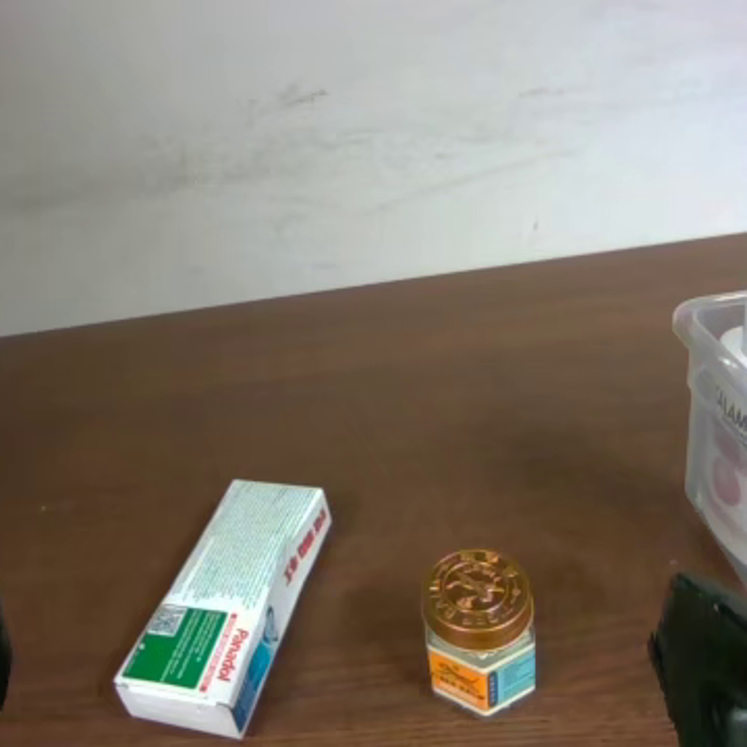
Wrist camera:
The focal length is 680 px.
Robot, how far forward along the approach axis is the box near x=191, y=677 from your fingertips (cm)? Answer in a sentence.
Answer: To be level with the box near x=191, y=677, the gripper must still advance 10.5 cm.
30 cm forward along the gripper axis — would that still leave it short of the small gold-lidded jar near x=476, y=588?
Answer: nope
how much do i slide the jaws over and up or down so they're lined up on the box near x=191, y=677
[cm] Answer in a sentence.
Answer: Lining the jaws up with the box near x=191, y=677 requires a translation of 5.5 cm left and 14.0 cm down.
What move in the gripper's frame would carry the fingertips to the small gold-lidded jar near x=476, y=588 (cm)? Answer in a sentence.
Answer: The fingertips will meet the small gold-lidded jar near x=476, y=588 after a gripper-frame move of 5.0 cm right, 10.3 cm down and 11.3 cm forward.
